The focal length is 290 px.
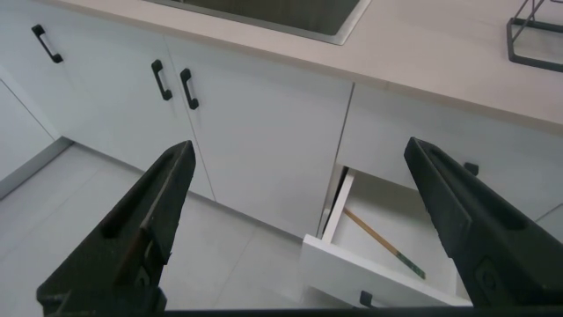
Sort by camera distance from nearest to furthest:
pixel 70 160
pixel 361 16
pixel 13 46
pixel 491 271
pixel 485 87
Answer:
1. pixel 491 271
2. pixel 485 87
3. pixel 361 16
4. pixel 13 46
5. pixel 70 160

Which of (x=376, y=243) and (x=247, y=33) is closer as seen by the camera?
(x=247, y=33)

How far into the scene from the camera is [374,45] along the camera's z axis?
1.557 feet

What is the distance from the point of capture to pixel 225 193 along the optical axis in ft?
2.882

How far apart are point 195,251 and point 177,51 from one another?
26.42 inches

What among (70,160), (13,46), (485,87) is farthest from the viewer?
(70,160)

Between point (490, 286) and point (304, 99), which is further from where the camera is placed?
point (304, 99)

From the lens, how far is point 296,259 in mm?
954

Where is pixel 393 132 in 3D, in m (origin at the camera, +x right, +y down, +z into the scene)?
(0.185, -0.044, 0.466)

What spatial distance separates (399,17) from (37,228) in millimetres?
1287

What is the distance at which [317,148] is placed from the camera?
570mm

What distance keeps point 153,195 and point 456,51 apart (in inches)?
22.01

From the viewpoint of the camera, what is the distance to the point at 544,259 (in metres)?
0.067

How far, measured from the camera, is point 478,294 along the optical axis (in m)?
0.082

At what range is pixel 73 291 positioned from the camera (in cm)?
6.3

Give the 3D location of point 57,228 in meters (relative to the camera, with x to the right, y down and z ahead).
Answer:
(-0.785, 0.245, 0.999)

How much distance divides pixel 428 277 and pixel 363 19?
555 millimetres

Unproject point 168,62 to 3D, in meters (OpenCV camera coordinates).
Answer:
(-0.224, -0.195, 0.573)

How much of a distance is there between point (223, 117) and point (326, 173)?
255mm

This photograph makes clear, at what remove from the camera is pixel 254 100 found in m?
0.549

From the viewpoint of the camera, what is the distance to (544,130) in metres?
0.361

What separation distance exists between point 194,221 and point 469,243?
102.5 centimetres
